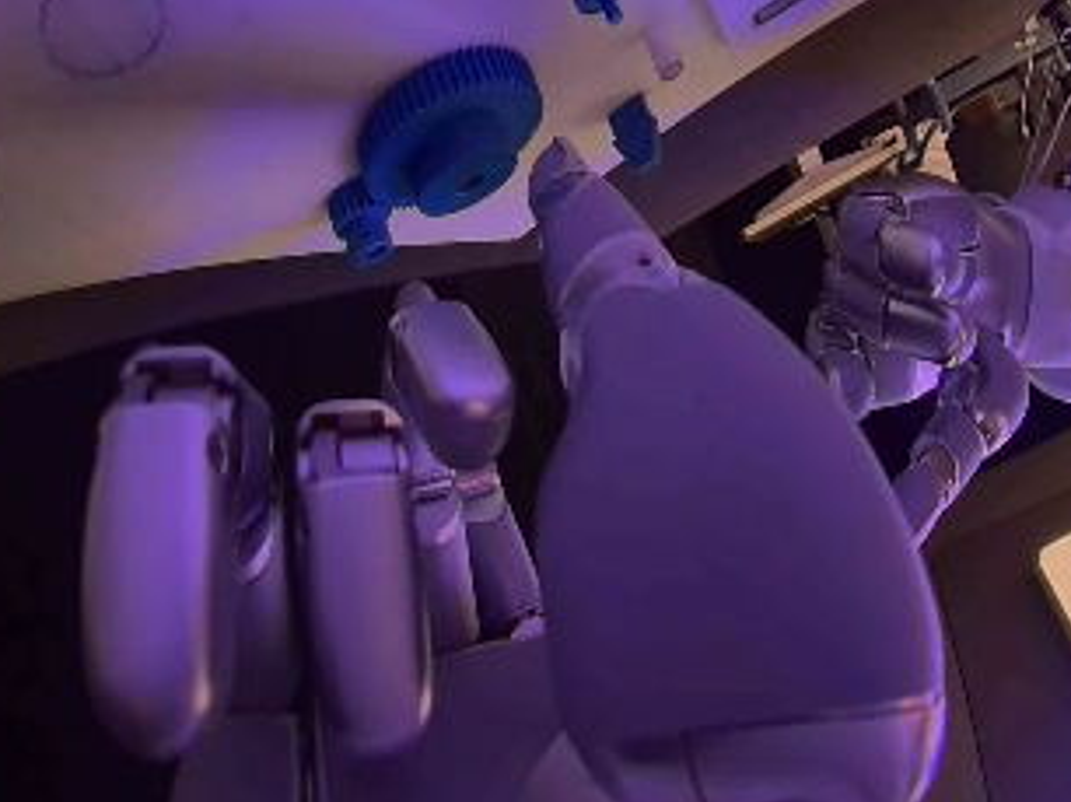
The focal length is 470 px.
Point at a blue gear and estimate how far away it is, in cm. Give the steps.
Position in the image: (460, 124)
Endpoints: (368, 186), (534, 76)
Apparent span = sqrt((534 - 368)**2 + (186 - 76)**2) = 199 px
Actual span ~ 5.7 cm
Depth = focal length * actual span / apparent span = 470 * 5.7 / 199 = 13.5 cm
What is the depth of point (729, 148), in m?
0.36
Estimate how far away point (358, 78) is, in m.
0.11
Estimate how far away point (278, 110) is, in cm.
10.0
